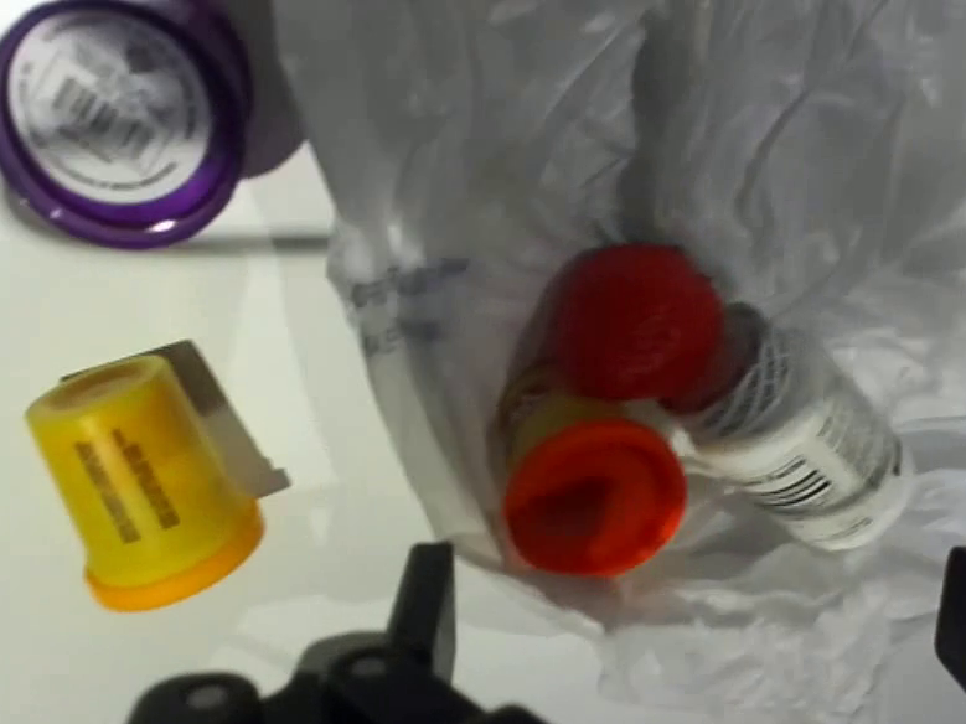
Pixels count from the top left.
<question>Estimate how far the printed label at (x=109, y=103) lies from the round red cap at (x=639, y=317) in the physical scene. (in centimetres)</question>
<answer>13.5 cm</answer>
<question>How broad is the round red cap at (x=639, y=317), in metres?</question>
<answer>0.046 m</answer>
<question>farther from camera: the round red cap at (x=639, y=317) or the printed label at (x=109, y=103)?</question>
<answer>the round red cap</answer>
